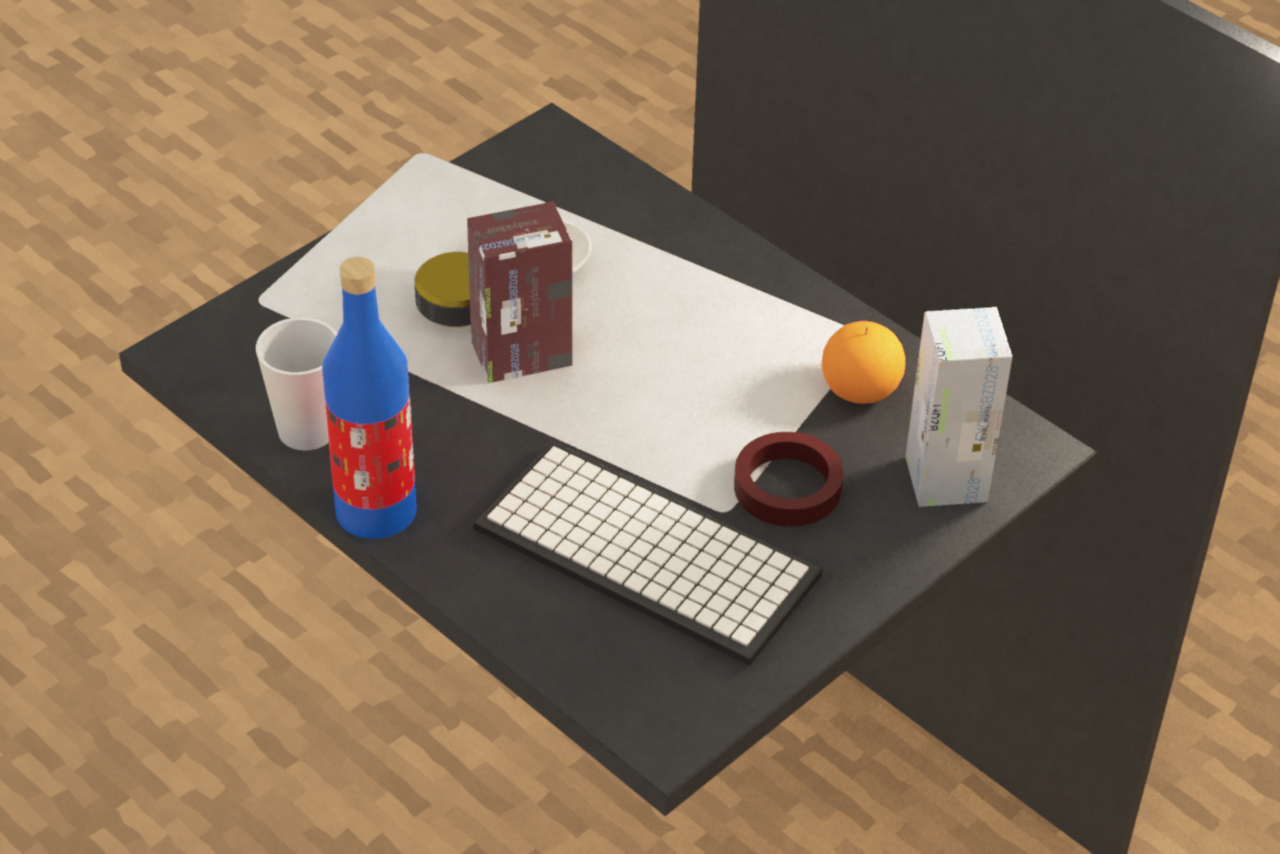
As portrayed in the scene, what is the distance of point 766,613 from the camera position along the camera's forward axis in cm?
225.5

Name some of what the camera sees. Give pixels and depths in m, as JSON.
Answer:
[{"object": "keyboard", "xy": [649, 551], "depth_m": 2.309}]

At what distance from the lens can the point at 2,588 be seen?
138.53 inches

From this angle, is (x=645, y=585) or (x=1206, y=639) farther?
(x=1206, y=639)

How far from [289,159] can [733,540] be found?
2085mm

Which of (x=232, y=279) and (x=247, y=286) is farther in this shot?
(x=232, y=279)

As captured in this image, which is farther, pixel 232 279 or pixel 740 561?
pixel 232 279

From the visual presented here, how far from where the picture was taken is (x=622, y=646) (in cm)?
224.7

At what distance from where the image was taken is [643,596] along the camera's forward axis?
227.1 centimetres

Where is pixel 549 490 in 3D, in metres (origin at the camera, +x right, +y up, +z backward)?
(-0.085, -0.060, -2.359)

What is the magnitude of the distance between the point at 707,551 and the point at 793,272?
425 mm

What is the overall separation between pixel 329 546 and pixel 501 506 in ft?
4.217

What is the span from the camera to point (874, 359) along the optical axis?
2423 mm

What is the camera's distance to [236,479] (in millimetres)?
3679

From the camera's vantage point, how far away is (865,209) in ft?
9.553

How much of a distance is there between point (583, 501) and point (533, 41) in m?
2.252

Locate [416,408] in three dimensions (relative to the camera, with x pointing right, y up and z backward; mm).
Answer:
(-220, 18, -2459)

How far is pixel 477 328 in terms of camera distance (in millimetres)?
2480
